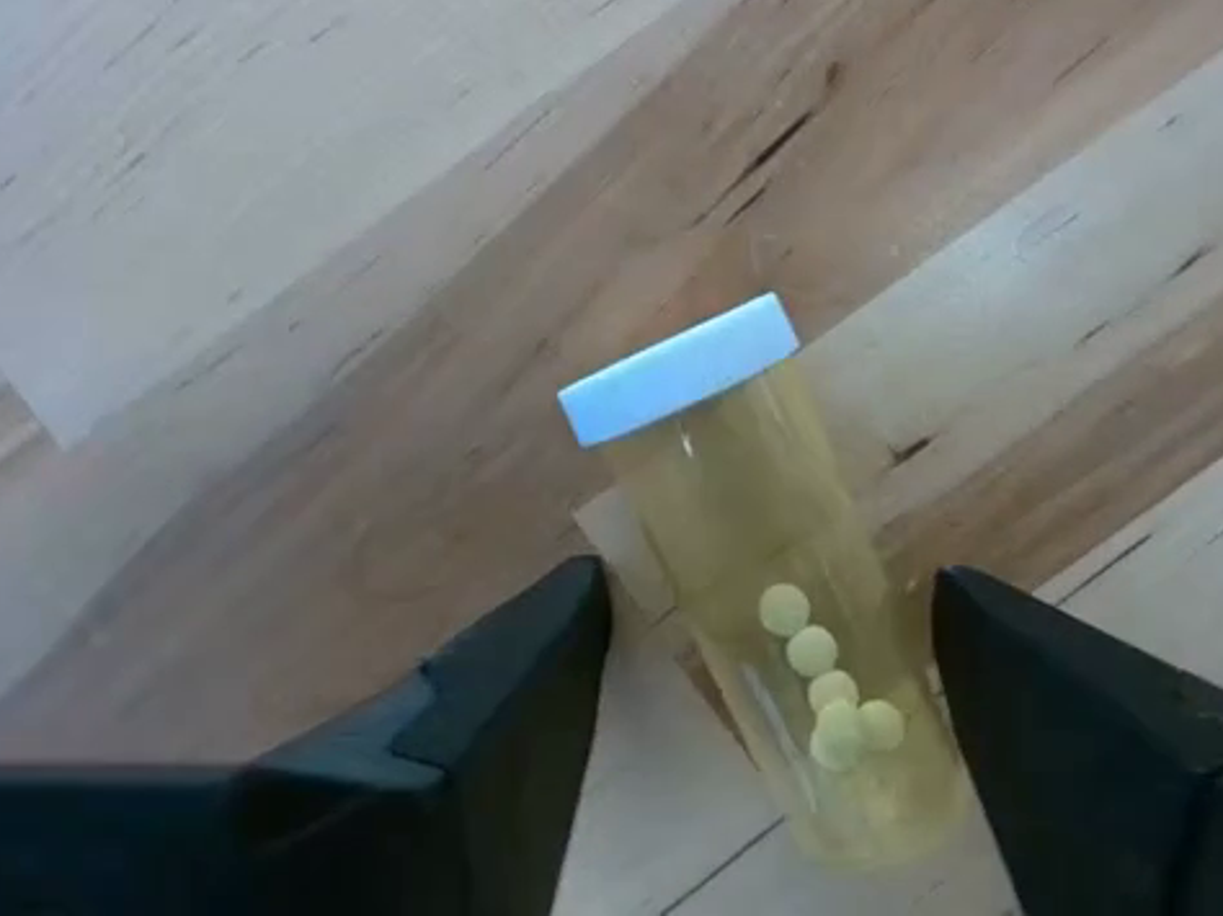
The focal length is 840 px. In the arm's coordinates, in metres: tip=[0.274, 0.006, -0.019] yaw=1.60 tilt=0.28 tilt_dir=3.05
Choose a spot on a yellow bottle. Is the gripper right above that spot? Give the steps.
Yellow bottle: pixel (777, 643)
Spot straight below the gripper: (784, 603)
Gap right in the picture: about -0.003 m
Gap up in the picture: about 0.000 m
Picture right, in the arm's axes = (cos(yaw), sin(yaw)) = (cos(1.60), sin(1.60)) = (-0.029, 1.000)
Picture up, in the arm's axes = (-sin(yaw), cos(yaw)) = (-1.000, -0.029)
Move = gap right * picture right + gap up * picture up = -0.003 * (-0.029, 1.000) + 0.000 * (-1.000, -0.029) = (0.000, -0.003) m
New position = tip + move = (0.274, 0.006) + (0.000, -0.003) = (0.274, 0.003) m
Distance to move = sqrt(0.000^2 + (-0.003)^2) = 0.003 m
Lined up (within 0.02 m)? 0.003 < 0.02, so yes
